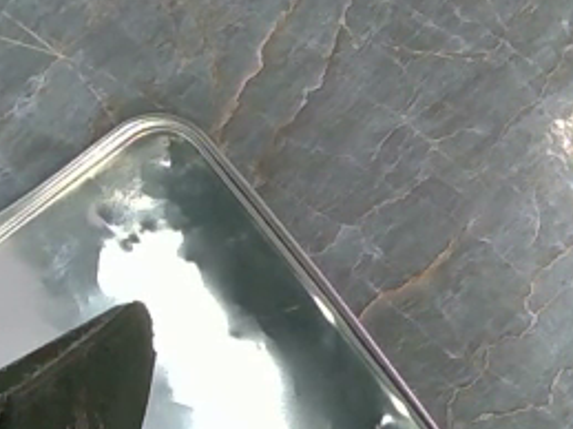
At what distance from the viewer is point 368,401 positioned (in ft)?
1.026

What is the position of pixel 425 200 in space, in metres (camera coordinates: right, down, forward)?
(0.051, -0.005, 0.313)

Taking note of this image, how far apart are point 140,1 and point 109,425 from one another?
21.4 cm

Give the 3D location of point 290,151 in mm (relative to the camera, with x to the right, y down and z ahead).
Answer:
(2, -23, 315)

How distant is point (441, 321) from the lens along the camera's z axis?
31.3cm

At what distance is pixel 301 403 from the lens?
31.4 cm

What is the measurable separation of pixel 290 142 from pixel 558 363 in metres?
0.127

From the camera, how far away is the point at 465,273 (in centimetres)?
31.3

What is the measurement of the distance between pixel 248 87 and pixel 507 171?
0.098 meters

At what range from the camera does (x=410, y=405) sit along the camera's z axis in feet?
1.025

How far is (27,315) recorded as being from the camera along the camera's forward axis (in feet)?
1.047

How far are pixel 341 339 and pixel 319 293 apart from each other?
0.019 metres

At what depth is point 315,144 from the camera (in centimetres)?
31.4

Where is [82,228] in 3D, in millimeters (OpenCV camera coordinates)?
(-70, 5, 317)

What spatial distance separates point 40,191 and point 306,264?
0.316 feet

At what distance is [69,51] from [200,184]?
6.5cm

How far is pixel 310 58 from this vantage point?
0.314 meters

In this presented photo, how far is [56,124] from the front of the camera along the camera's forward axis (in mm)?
318
